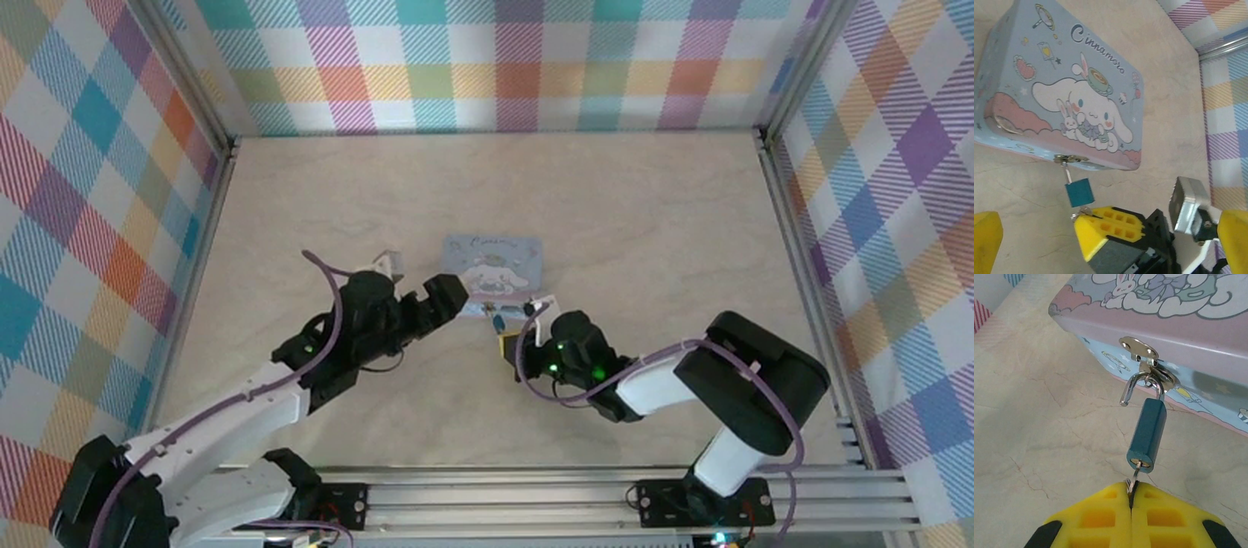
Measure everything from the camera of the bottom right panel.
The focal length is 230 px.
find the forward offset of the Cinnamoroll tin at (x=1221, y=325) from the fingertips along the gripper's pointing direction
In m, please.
around 0.007 m
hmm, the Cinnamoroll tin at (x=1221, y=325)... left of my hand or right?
right
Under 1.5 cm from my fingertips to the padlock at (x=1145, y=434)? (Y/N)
N
